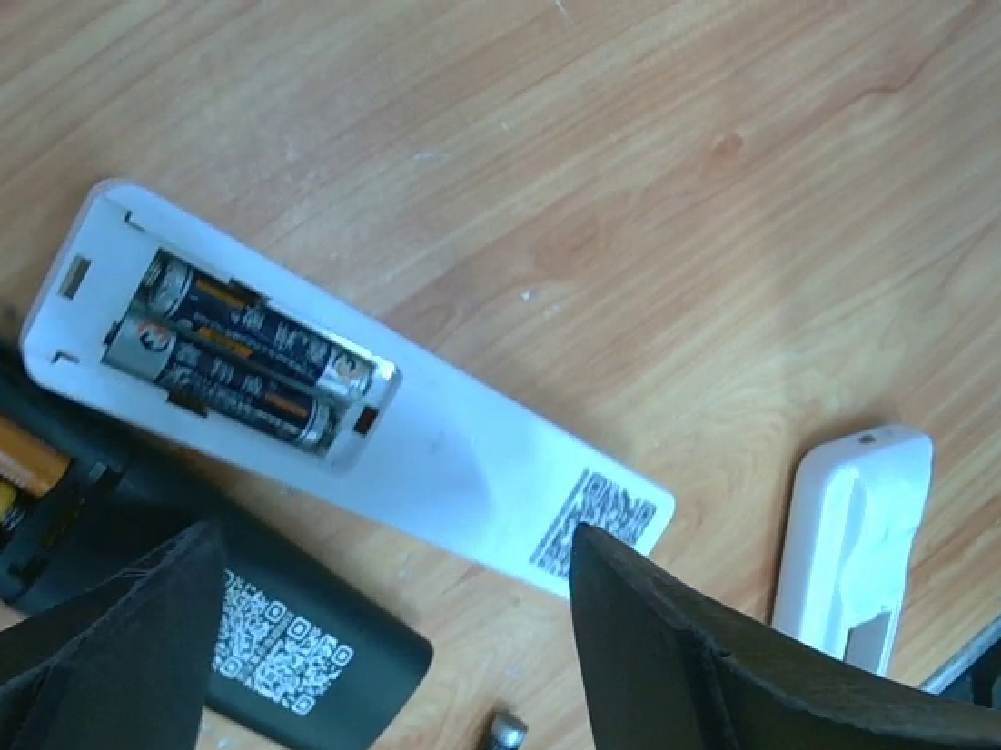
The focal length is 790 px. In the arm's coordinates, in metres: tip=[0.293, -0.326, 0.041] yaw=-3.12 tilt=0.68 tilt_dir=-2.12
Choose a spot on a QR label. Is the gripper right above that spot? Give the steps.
QR label: at (282, 658)
Spot straight below the gripper: (371, 512)
Offset right in the picture ≈ -0.019 m
Offset up in the picture ≈ -0.034 m
Picture right, in the arm's axes = (cos(yaw), sin(yaw)) = (cos(-3.12), sin(-3.12)) = (-1.000, -0.022)
Picture up, in the arm's axes = (-sin(yaw), cos(yaw)) = (0.022, -1.000)
Move = offset right × picture right + offset up × picture up = -0.019 × (-1.000, -0.022) + (-0.034) × (0.022, -1.000) = (0.018, 0.034) m
Target = tip + move = (0.293, -0.326) + (0.018, 0.034) = (0.311, -0.292) m
Distance to move = √(0.018² + 0.034²) = 0.038 m
Lined up (within 0.02 m)? 0.038 ≥ 0.02, so no
